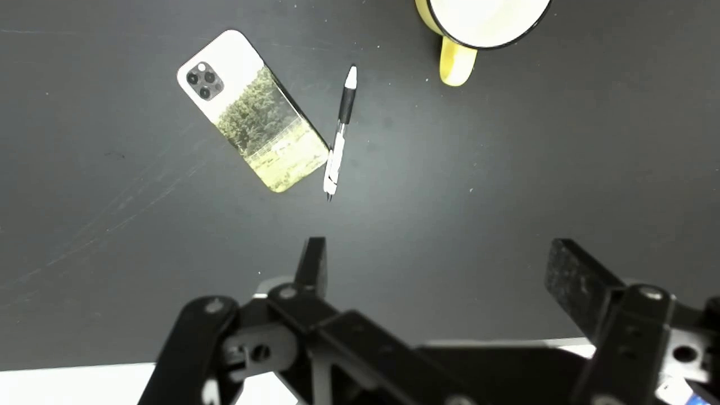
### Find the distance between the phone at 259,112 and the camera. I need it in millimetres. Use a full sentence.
From where the picture was taken, the phone at 259,112 is about 395 millimetres away.

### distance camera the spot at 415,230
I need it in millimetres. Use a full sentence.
The spot at 415,230 has a depth from the camera of 470 millimetres.

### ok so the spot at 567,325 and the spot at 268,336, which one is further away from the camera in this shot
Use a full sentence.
Of the pair the spot at 567,325 and the spot at 268,336, the one farther out is the spot at 567,325.

